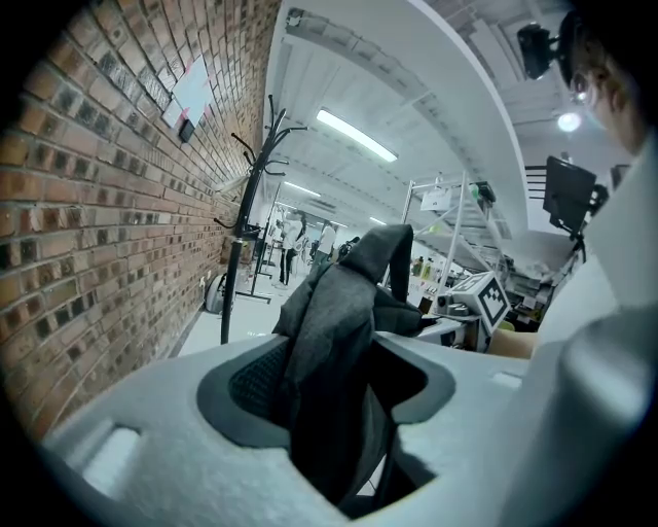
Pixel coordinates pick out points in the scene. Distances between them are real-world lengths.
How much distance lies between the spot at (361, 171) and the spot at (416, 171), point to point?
About 1228 mm, straight-line.
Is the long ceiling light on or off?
The long ceiling light is on.
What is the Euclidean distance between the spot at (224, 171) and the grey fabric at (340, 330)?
The distance is about 1658 mm.
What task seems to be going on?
The gripper seems to be picking up or moving a piece of dark cloth, perhaps to hang it up.
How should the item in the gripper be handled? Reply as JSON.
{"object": "dark cloth item", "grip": "firm pinch on a gathered fold", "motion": "lift slowly", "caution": "keep loose parts from snagging"}
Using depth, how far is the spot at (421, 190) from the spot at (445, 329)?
Roughly 1703 mm in a straight line.
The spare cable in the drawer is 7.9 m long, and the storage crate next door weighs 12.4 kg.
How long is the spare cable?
The spare cable is 7.9 m long.
